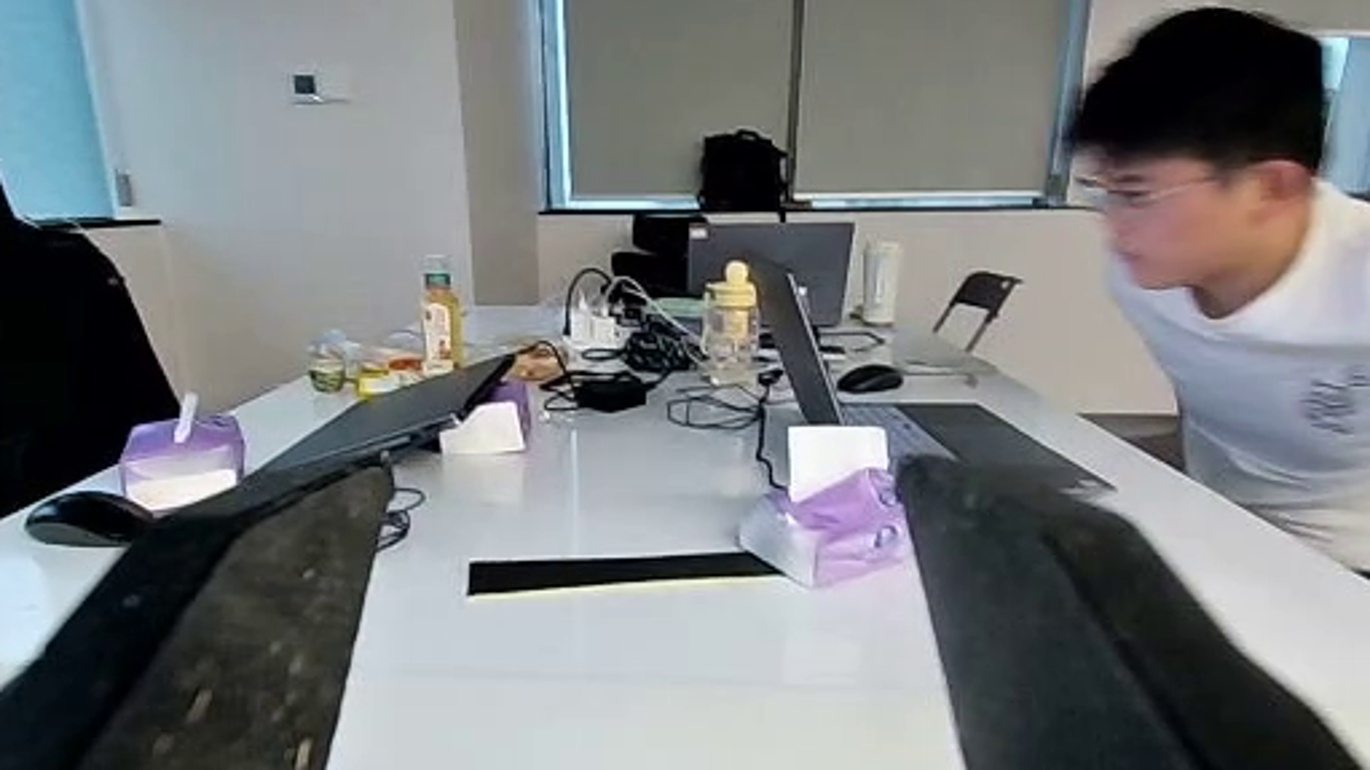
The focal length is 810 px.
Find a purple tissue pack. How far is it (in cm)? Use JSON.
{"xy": [819, 529], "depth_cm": 61.9}
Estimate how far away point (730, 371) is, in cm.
121.9
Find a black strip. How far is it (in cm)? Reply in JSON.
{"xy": [626, 572], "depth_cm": 63.7}
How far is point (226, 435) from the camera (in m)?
0.792
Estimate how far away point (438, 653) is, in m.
0.530
